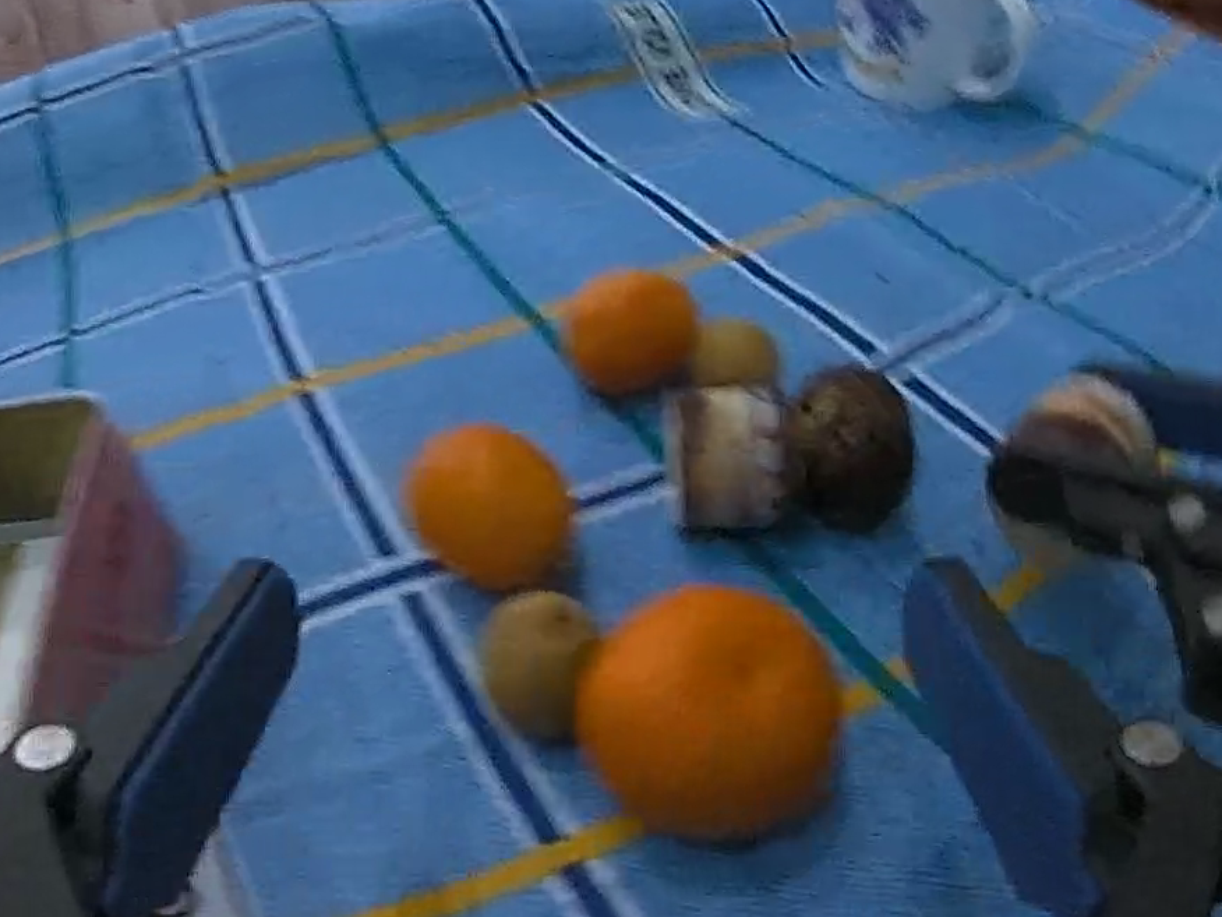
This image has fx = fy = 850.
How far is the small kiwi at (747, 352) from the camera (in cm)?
24.0
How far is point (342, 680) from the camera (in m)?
0.170
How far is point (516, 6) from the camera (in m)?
0.412
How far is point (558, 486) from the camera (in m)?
0.188
